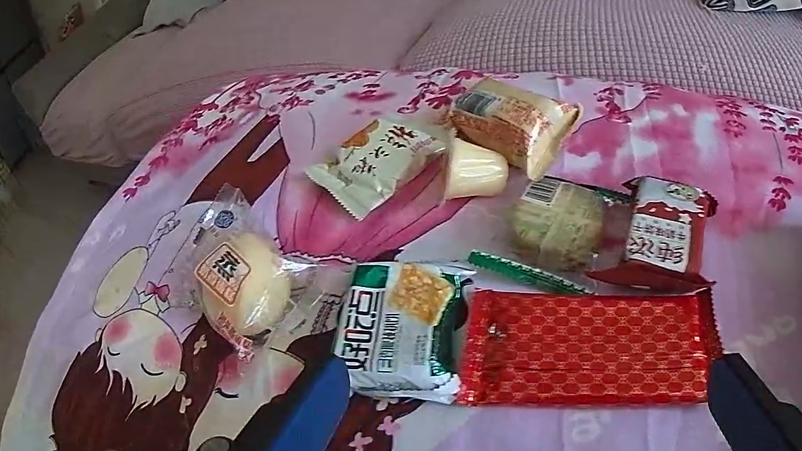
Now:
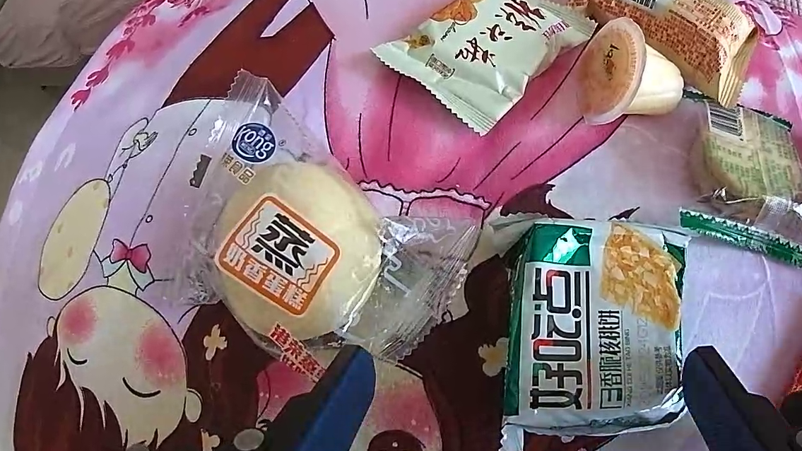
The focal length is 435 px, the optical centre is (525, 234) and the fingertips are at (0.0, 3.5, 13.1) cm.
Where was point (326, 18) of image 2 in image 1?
[287, 149]
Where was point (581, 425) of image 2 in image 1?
[375, 387]
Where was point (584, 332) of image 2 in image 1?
[375, 326]
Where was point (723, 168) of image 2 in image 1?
[516, 225]
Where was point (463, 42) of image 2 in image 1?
[357, 161]
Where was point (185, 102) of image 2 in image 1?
[199, 202]
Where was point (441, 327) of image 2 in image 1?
[320, 335]
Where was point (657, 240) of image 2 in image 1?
[435, 272]
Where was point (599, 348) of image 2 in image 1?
[382, 335]
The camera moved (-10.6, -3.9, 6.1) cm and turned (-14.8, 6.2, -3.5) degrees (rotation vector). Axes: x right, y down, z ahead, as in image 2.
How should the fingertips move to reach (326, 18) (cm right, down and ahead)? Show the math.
Match in image 1: (287, 149)
Lens distortion: too large to triangulate
Depth ≈ 19.1 cm
Right of the camera ≈ -10.5 cm
Down from the camera ≈ -11.3 cm
Offset = (right, down, depth) - fingertips = (-10.5, -11.3, 19.1) - (0.0, 3.5, 13.1) = (-10.5, -14.8, 6.0) cm
If I closed now, would that point be between the fingertips? no
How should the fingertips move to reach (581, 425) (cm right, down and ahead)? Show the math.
Match in image 1: (375, 387)
Lens distortion: too large to triangulate
Depth ≈ 11.4 cm
Right of the camera ≈ 1.6 cm
Down from the camera ≈ 5.4 cm
Offset = (right, down, depth) - fingertips = (1.6, 5.4, 11.4) - (0.0, 3.5, 13.1) = (1.6, 1.9, -1.7) cm
If I closed now, would that point be between the fingertips? maybe
